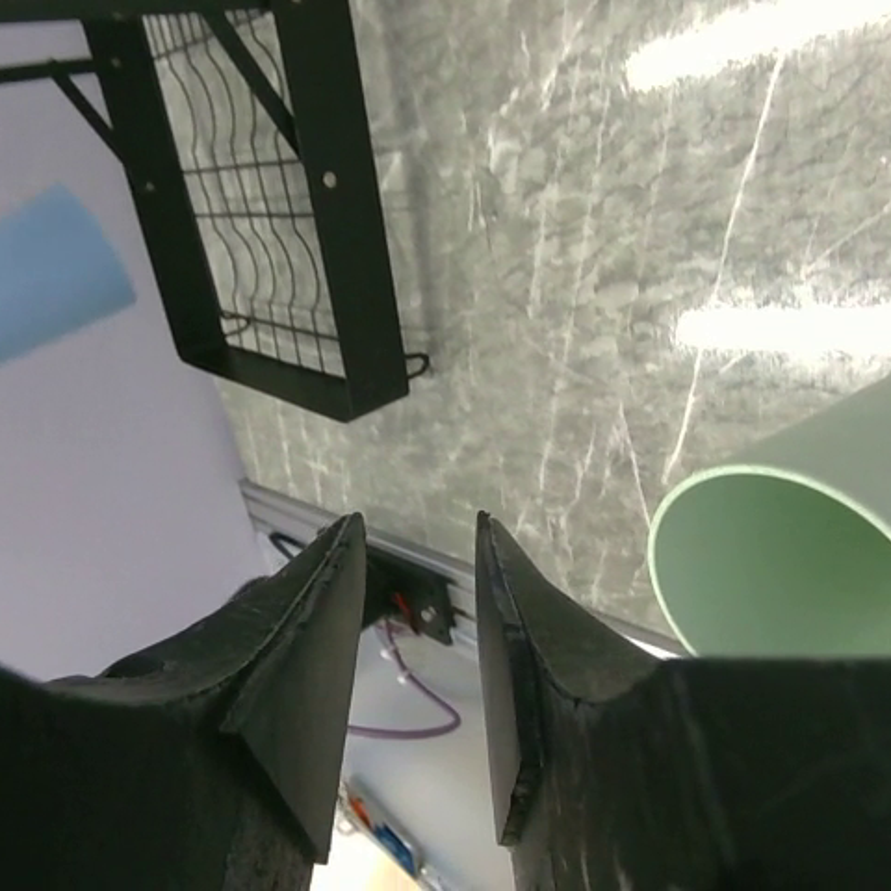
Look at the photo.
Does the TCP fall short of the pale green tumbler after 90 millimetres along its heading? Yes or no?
No

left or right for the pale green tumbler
Right

